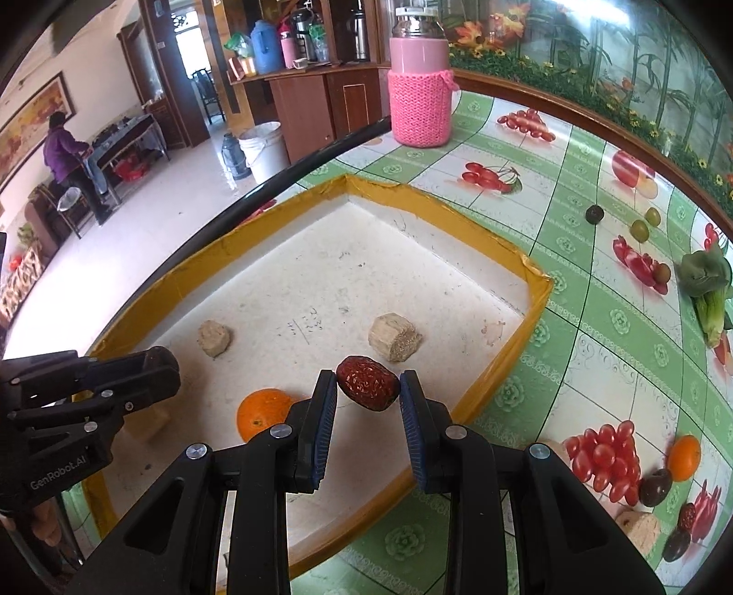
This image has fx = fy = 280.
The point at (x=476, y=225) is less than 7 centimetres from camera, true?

no

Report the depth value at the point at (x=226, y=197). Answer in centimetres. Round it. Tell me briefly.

From where the picture was taken, the point at (x=226, y=197) is about 170 centimetres away.

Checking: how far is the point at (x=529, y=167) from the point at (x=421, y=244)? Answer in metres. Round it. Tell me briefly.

The real-world distance between the point at (x=529, y=167) and the point at (x=421, y=244) is approximately 0.22 metres.

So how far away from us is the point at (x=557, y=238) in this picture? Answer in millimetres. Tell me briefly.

In this image, the depth of the point at (x=557, y=238) is roughly 205 millimetres.

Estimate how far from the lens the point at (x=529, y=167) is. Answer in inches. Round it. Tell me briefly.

In camera coordinates, the point at (x=529, y=167) has a depth of 11 inches.

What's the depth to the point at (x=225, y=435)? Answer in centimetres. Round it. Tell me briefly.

The point at (x=225, y=435) appears at a camera distance of 14 centimetres.

